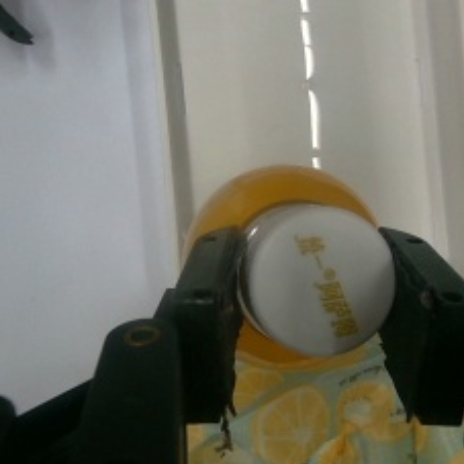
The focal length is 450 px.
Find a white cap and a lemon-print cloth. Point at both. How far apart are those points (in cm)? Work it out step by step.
White cap: at (315, 270), depth: about 9.0 cm
Lemon-print cloth: at (326, 436), depth: about 23.5 cm
Gap across the image: about 9.9 cm
Depth gap = 23.5 - 9.0 = 14.5 cm
Distance = sqrt(gap across the image^2 + depth gap^2) = sqrt(9.9^2 + 14.5^2) = 17.6 cm
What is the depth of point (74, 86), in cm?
27.7
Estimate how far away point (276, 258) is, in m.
0.090
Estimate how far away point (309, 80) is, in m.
0.308
